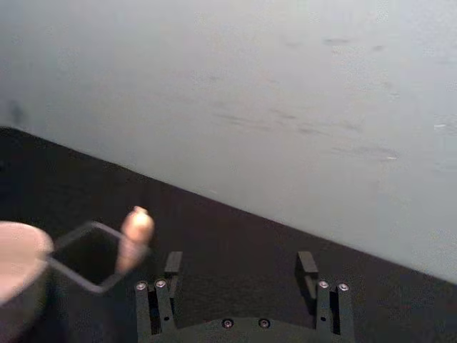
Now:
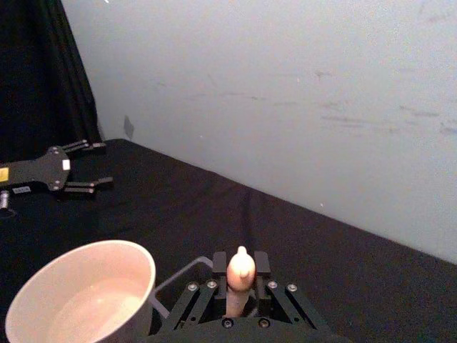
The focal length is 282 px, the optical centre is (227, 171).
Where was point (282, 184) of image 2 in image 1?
[181, 174]
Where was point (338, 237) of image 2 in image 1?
[226, 218]
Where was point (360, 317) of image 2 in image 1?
[237, 277]
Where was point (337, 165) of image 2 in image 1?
[226, 157]
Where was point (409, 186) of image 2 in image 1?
[278, 174]
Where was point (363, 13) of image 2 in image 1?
[245, 31]
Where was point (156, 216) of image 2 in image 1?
[49, 204]
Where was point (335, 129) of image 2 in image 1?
[225, 126]
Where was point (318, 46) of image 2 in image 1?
[211, 53]
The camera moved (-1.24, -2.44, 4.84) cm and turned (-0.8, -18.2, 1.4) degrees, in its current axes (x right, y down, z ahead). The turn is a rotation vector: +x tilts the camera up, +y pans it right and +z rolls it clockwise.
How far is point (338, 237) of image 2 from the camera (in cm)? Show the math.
Match in image 1: (226, 218)
Lens distortion: small
Corrected for the turn = (226, 218) rotated by (0.8, 18.2, -1.4) degrees = (320, 215)
Parallax in y = 215 - 237 = -22 px
Pixels from centre = 215 - 171 = 44 px
Depth = (focal length * move down - pixels from centre * move ahead) / parallax = (282 * (-2.44) - 44 * 4.84) / (-22) = (-688.08 - 212.96) / (-22) = -901.04 / (-22) = 41.0 cm
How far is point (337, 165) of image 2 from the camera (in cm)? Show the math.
Match in image 1: (226, 157)
Lens distortion: small
Corrected for the turn = (226, 157) rotated by (0.8, 18.2, -1.4) degrees = (318, 151)
Parallax in x = 318 - 337 = -19 px
Pixels from centre = 318 - 227 = 91 px
Depth = (focal length * move right - pixels from centre * move ahead) / parallax = (282 * (-1.24) - 91 * 4.84) / (-19) = (-349.68 - 440.44) / (-19) = -790.12 / (-19) = 41.6 cm
